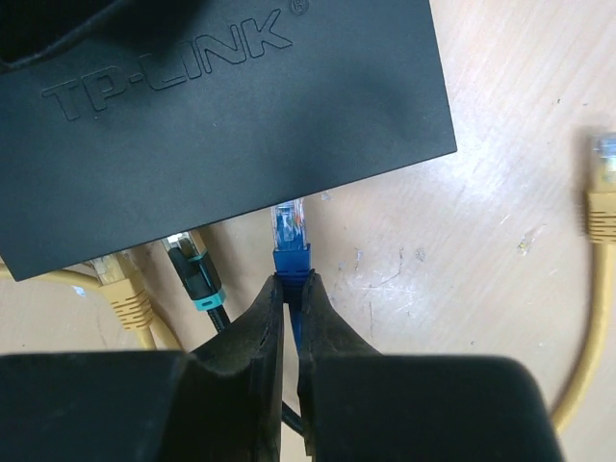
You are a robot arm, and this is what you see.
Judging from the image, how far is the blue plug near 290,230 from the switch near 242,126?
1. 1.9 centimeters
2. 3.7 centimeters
2
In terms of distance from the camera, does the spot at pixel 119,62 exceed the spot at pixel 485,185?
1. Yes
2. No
2
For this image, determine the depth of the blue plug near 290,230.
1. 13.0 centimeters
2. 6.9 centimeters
1
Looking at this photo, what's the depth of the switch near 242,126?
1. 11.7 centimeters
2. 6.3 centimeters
1
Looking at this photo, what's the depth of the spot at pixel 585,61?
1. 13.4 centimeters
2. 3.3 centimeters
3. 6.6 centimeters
1
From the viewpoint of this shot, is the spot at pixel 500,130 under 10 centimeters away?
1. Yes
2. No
2
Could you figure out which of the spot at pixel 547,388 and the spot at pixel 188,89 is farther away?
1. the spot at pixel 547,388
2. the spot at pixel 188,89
1
